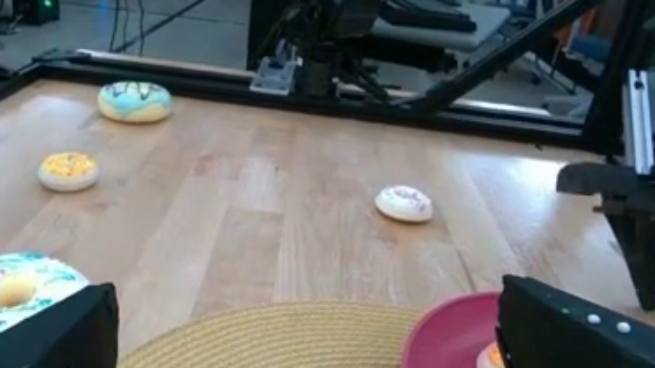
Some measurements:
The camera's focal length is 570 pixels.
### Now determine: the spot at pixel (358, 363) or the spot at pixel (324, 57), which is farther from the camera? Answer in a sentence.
Of the two, the spot at pixel (358, 363) and the spot at pixel (324, 57), the farther is the spot at pixel (324, 57).

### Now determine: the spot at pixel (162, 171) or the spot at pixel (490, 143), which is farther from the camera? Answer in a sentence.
Of the two, the spot at pixel (162, 171) and the spot at pixel (490, 143), the farther is the spot at pixel (490, 143).

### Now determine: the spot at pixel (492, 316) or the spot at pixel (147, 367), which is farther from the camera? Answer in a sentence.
Of the two, the spot at pixel (492, 316) and the spot at pixel (147, 367), the farther is the spot at pixel (492, 316).

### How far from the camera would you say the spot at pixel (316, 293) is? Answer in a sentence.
Measured from the camera, the spot at pixel (316, 293) is 393 millimeters away.

